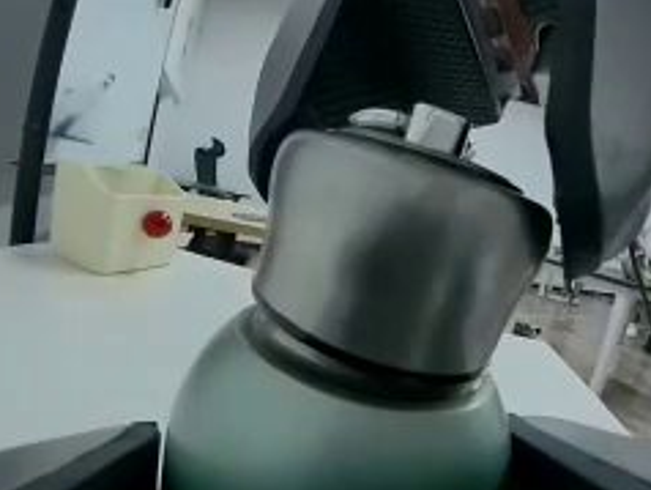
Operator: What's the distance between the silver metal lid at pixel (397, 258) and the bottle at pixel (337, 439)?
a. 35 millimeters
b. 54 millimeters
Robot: a
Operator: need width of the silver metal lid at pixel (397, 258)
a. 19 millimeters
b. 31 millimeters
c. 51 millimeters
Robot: c
